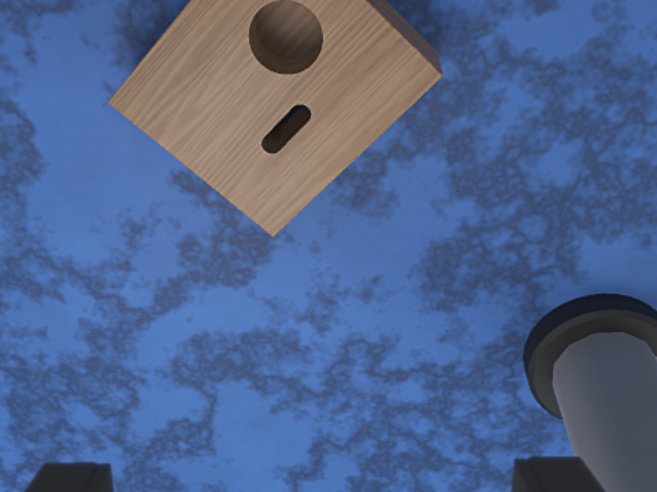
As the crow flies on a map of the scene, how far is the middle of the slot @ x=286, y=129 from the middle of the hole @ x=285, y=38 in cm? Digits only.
4
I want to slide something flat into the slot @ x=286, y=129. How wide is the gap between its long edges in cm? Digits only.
1
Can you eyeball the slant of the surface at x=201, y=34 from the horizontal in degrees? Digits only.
0
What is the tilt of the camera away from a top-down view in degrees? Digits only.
30
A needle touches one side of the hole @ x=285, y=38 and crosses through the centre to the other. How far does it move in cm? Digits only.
3
